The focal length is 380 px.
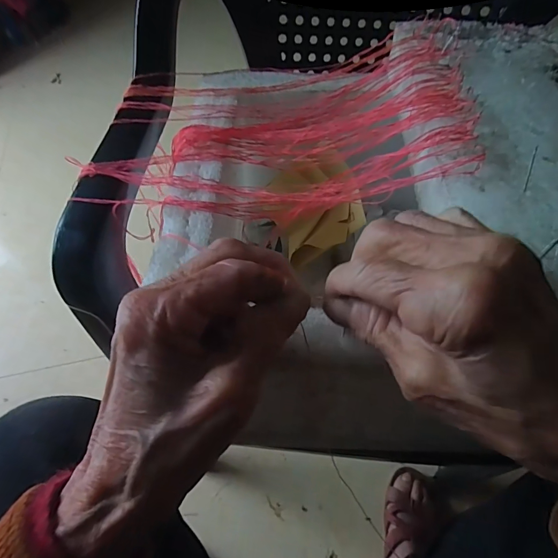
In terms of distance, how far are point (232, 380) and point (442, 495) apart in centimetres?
60.7

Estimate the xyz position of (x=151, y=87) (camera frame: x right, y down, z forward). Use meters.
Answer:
(-0.114, -0.171, 0.342)

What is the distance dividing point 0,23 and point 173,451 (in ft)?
5.550

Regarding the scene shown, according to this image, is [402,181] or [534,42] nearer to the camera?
[402,181]

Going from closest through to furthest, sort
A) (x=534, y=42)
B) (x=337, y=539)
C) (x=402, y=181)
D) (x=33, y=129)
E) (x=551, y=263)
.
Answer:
(x=551, y=263), (x=402, y=181), (x=534, y=42), (x=337, y=539), (x=33, y=129)

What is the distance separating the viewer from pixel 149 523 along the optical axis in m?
0.144

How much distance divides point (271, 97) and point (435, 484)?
614mm

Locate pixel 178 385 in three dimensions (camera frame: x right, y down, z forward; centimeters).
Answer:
(-3.6, 3.8, 13.7)

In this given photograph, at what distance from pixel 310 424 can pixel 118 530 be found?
0.577 feet

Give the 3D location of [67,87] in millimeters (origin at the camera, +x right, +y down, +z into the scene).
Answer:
(-669, -604, 1213)

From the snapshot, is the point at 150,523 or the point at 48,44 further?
the point at 48,44

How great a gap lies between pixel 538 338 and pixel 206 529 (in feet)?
1.951

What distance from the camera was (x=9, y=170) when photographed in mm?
956

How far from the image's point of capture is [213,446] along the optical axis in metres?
0.143

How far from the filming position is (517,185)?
8.20 inches

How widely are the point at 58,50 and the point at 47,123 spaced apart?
543 mm

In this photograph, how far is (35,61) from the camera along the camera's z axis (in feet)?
4.445

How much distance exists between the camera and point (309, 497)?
1.969 feet

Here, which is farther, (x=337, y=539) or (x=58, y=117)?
(x=58, y=117)

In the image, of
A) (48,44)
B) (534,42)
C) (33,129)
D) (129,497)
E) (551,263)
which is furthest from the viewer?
(48,44)

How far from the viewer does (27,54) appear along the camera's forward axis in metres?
1.364

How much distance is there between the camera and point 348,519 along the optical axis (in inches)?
23.11

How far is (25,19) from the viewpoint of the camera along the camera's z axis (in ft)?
4.353
